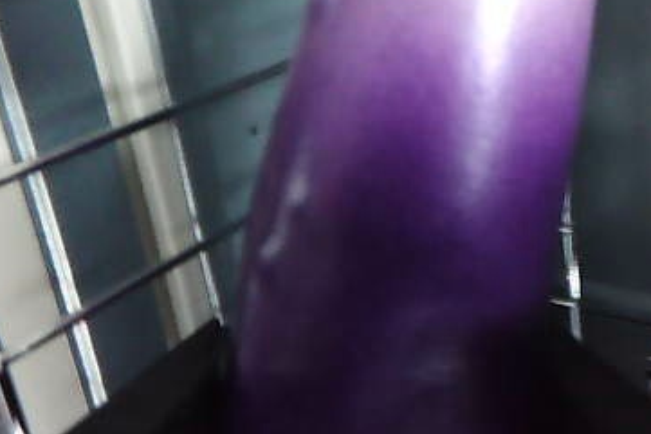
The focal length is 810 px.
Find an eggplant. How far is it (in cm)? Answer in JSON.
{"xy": [430, 222], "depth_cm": 8.5}
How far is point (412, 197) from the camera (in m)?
0.085
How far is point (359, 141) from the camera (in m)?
0.086
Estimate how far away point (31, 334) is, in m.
0.196
